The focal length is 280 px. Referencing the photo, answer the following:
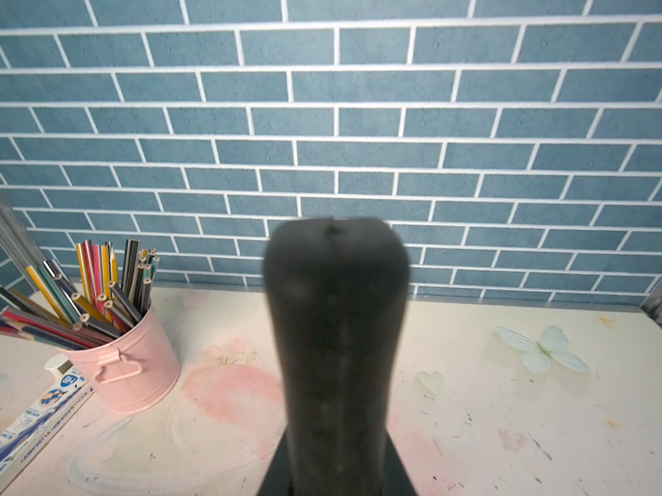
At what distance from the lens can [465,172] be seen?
0.42 m

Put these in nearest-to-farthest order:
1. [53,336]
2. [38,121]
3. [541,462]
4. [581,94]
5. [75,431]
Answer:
[53,336]
[541,462]
[75,431]
[581,94]
[38,121]

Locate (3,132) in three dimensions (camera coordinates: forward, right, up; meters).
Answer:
(0.455, -0.533, 0.175)

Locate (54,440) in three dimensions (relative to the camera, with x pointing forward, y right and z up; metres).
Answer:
(0.323, -0.331, -0.215)

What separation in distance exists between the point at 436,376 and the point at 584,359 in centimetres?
22.8

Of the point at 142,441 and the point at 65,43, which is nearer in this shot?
the point at 142,441

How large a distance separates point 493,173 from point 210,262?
51.8cm

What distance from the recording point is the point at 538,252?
19.05 inches

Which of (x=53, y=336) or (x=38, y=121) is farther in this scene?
(x=38, y=121)

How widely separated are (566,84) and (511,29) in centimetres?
10.0

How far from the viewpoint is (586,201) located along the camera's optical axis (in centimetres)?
43.2

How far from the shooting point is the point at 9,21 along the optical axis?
0.38 m

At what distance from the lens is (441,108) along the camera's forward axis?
0.39 meters

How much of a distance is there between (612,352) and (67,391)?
0.78m

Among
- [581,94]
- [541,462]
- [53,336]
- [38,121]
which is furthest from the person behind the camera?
[38,121]

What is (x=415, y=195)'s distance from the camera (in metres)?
0.45

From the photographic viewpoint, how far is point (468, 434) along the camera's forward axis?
1.072 feet

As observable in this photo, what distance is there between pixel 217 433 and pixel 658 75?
26.48 inches

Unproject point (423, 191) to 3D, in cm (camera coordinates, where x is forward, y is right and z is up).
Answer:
(44.4, 14.6, 8.2)

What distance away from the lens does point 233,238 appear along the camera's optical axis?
521 mm

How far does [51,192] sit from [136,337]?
1.285ft

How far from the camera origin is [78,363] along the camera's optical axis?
297mm

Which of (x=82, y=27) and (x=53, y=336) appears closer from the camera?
(x=53, y=336)
